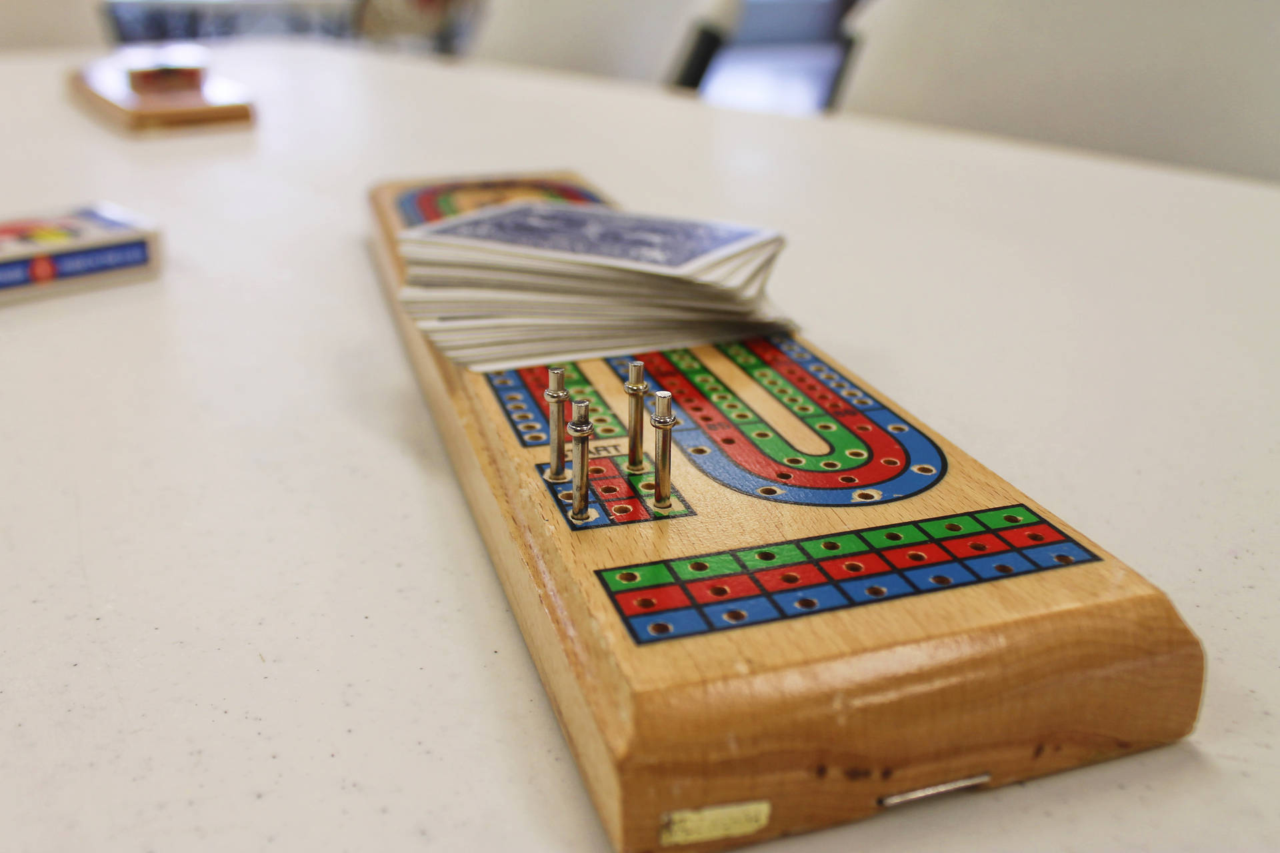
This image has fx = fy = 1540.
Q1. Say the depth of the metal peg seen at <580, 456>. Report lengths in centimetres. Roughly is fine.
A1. 28 centimetres

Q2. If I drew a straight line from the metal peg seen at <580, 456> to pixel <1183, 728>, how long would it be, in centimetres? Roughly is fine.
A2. 11 centimetres

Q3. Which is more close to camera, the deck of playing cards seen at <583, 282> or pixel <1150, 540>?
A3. pixel <1150, 540>

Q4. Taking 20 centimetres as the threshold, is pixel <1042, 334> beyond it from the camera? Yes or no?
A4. yes

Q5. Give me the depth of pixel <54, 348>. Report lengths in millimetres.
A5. 411 millimetres

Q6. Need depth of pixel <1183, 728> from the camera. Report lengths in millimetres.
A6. 255 millimetres

